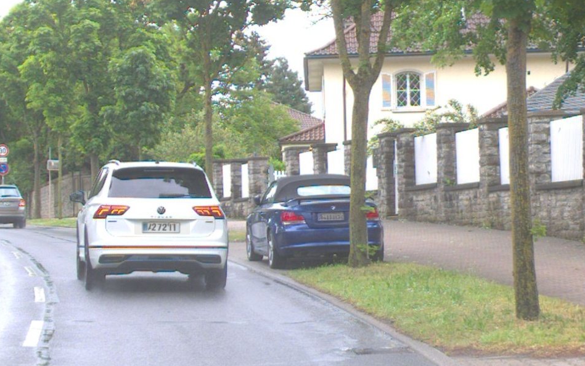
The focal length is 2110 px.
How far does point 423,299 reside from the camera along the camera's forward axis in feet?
72.3

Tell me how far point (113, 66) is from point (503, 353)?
166ft

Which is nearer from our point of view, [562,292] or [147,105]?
[562,292]

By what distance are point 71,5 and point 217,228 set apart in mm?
40083

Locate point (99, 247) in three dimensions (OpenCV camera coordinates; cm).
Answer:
(-256, 85, 2803)

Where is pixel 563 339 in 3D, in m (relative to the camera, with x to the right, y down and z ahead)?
(2.18, 1.25, 16.99)

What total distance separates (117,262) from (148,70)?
30.4 metres

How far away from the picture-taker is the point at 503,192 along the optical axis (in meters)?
40.4

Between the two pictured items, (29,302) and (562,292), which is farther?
(29,302)

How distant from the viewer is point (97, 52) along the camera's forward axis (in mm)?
64634

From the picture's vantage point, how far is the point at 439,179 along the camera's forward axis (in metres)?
45.4

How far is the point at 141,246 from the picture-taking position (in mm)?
25900

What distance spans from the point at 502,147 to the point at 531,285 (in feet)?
57.2

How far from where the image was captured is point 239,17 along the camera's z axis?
152 ft

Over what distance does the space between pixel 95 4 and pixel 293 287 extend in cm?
3962

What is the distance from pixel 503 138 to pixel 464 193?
3355mm

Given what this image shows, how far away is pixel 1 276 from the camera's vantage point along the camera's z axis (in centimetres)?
2828

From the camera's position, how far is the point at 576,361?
631 inches

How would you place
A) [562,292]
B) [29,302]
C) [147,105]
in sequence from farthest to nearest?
[147,105] > [29,302] > [562,292]

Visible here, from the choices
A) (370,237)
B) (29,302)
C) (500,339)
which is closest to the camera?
(500,339)

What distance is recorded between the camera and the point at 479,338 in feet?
58.7

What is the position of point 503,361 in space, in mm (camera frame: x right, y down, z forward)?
(1637, 1378, 16375)

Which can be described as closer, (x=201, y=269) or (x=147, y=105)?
(x=201, y=269)
